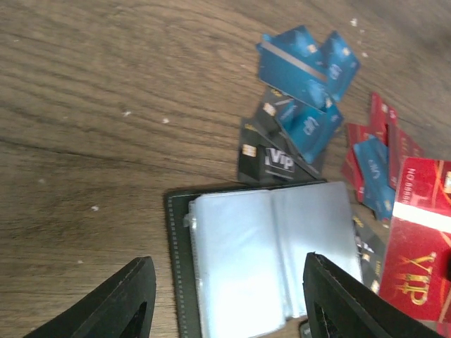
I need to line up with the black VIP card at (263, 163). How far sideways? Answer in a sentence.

I need to move sideways to line up with the black VIP card at (263, 163), and the move is 28 mm to the right.

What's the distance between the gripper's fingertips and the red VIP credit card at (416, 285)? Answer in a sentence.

Right now, the red VIP credit card at (416, 285) is 111 mm from the gripper tips.

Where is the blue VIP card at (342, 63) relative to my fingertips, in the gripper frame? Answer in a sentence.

The TCP reaches the blue VIP card at (342, 63) after a tool-frame translation of 130 mm to the right, 51 mm up and 267 mm forward.

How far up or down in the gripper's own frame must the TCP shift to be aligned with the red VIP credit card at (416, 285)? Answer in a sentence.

In the tool frame, the vertical correction needed to align with the red VIP credit card at (416, 285) is 42 mm down.

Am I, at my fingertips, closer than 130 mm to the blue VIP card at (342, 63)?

no

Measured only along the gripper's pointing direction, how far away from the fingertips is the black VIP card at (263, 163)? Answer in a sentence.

The fingertips would draw level with the black VIP card at (263, 163) after a forward move of 136 mm.

